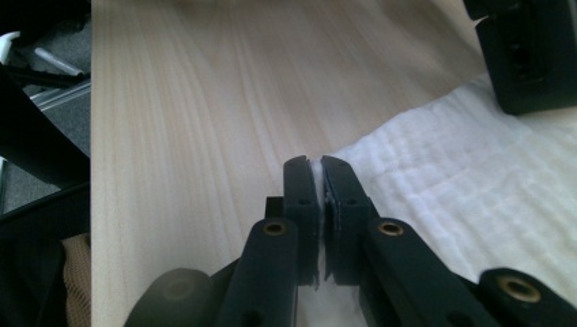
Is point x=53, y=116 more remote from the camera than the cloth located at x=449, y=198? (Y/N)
Y
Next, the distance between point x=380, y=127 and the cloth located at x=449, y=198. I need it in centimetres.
4.2 centimetres
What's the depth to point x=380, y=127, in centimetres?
12.1 centimetres
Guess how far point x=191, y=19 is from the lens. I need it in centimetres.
18.0 centimetres
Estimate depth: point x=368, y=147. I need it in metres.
0.102 metres
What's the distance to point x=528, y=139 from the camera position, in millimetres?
110 millimetres
